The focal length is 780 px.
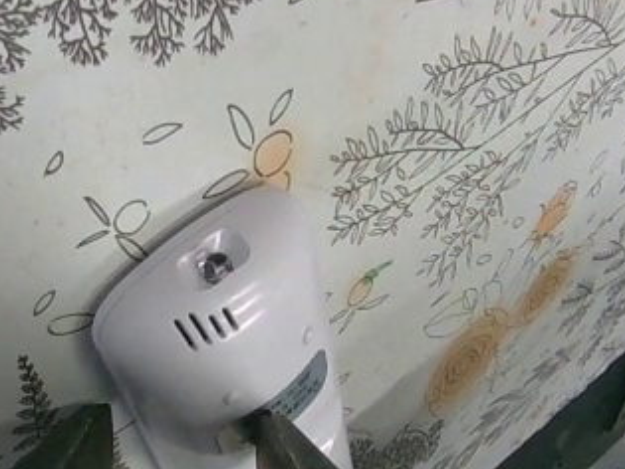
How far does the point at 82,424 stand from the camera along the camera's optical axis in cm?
12.4

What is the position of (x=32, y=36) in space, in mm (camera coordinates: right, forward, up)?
(-36, 101, 26)

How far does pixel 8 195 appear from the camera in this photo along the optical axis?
10.8 cm

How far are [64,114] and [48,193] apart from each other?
12 millimetres

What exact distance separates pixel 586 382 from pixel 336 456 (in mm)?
252

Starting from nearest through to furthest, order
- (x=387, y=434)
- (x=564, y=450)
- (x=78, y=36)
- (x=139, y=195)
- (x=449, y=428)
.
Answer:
(x=78, y=36) → (x=139, y=195) → (x=387, y=434) → (x=449, y=428) → (x=564, y=450)

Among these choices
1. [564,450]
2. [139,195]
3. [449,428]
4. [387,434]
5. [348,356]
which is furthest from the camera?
[564,450]

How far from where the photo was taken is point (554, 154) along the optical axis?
0.771 feet

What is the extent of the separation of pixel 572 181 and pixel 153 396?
16.6 centimetres

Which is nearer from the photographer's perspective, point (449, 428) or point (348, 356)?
point (348, 356)

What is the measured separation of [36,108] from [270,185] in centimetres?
5.2

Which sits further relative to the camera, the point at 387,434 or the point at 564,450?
the point at 564,450

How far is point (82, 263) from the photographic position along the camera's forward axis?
12.4 cm

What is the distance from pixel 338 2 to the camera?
142mm

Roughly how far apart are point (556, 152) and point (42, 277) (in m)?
0.16

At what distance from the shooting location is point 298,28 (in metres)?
0.14

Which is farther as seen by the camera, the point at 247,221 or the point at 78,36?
the point at 247,221

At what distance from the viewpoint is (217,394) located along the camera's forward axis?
13.4 cm

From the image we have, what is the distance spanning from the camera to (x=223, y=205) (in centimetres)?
13.9

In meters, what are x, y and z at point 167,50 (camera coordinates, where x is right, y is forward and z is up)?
(-0.022, 0.118, 0.027)

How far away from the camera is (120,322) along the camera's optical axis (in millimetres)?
127

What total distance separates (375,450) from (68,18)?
18.4 centimetres

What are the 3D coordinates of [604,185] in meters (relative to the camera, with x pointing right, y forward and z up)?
(0.094, 0.276, 0.015)
